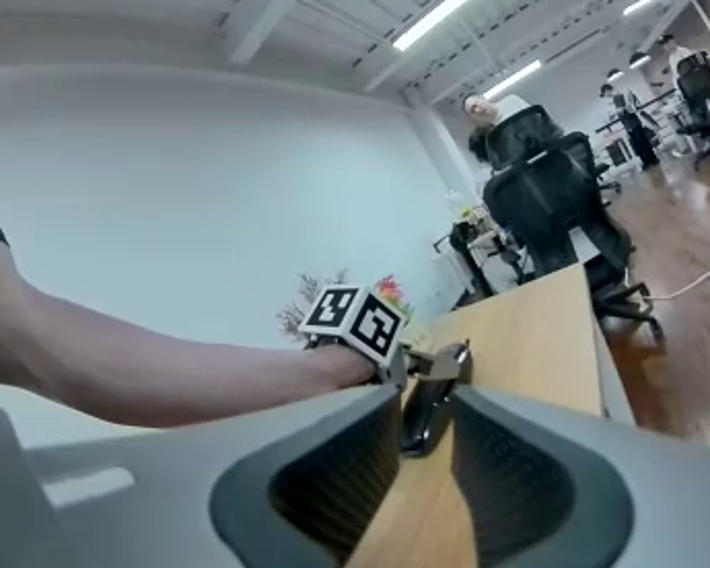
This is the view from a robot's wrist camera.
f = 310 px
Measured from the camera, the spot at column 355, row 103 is 3123 mm away.
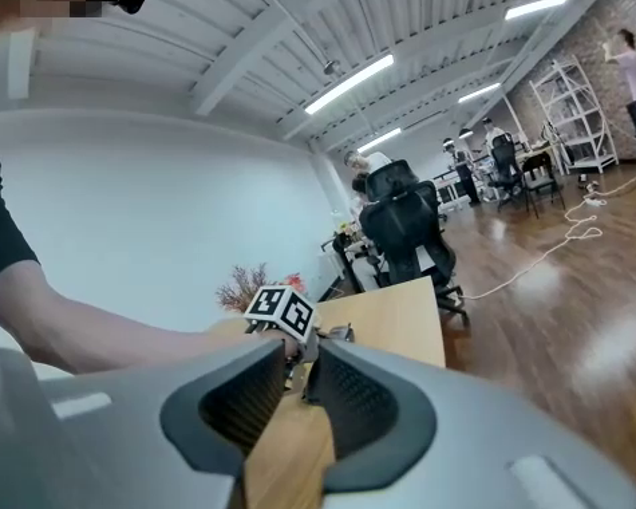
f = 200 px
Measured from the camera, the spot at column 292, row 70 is 1987 mm away.
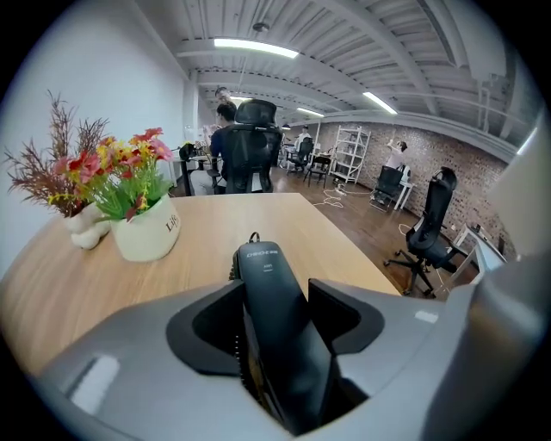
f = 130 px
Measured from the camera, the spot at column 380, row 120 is 2913 mm away.
